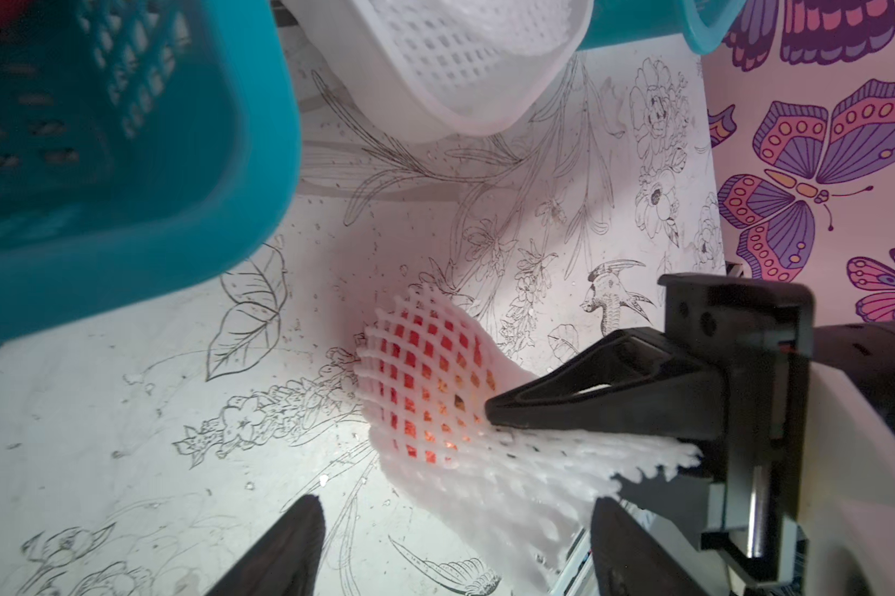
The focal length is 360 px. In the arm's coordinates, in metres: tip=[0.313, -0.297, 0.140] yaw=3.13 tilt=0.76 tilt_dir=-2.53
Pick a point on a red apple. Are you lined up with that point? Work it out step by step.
Red apple: at (408, 333)
Spot straight below the gripper: (315, 401)
Offset right in the image ~ 0.031 m
Offset up in the image ~ 0.036 m
Image right, in the arm's axes = (cos(yaw), sin(yaw)) = (cos(3.13), sin(3.13)) = (-1.000, 0.012)
Image up, in the arm's axes = (-sin(yaw), cos(yaw)) = (-0.012, -1.000)
Move = offset right * image right + offset up * image up = 0.031 * (-1.000, 0.012) + 0.036 * (-0.012, -1.000) = (-0.031, -0.036) m
Target = tip + move = (0.313, -0.297) + (-0.031, -0.036) = (0.282, -0.333) m
Distance to move = sqrt((-0.031)**2 + (-0.036)**2) = 0.048 m
Lined up (within 0.02 m)? 0.048 >= 0.02, so no
